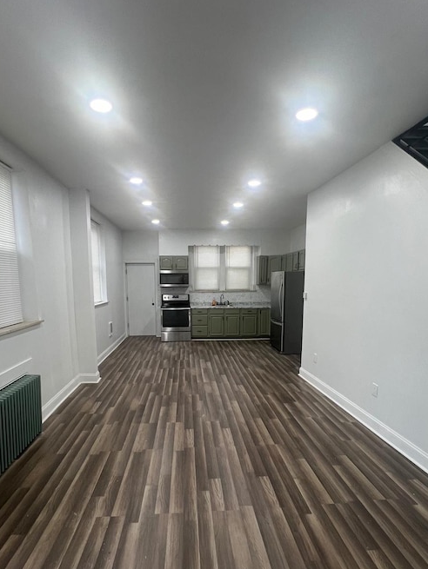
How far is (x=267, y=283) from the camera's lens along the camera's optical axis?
753 centimetres

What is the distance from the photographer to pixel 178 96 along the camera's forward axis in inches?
85.3

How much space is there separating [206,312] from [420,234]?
5.06m

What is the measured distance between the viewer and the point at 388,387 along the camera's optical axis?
2700mm

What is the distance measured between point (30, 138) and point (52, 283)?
1543 millimetres

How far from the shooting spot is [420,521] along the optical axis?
1690 mm

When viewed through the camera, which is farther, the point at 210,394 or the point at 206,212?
the point at 206,212

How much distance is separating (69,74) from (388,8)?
178 cm

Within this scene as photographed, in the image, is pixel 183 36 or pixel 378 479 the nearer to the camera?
pixel 183 36

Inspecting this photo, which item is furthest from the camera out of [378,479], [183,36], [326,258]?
[326,258]

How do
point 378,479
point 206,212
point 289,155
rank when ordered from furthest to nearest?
point 206,212
point 289,155
point 378,479

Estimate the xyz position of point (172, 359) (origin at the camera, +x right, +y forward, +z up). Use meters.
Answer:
(-0.85, 5.41, -1.57)

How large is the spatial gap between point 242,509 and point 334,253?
3.11 metres

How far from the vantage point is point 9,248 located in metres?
2.75

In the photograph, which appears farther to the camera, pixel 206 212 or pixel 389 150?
pixel 206 212

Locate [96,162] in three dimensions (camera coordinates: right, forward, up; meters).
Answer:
(-1.32, 3.18, 1.31)

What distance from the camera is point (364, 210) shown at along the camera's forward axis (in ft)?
10.6

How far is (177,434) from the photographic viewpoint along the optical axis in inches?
103

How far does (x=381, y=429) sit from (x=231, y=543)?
2.00 meters

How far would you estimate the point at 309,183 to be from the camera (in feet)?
13.4

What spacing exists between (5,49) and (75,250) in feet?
8.35

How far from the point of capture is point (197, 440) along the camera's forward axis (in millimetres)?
2522

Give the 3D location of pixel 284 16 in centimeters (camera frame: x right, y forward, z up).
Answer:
(34, 159, 131)
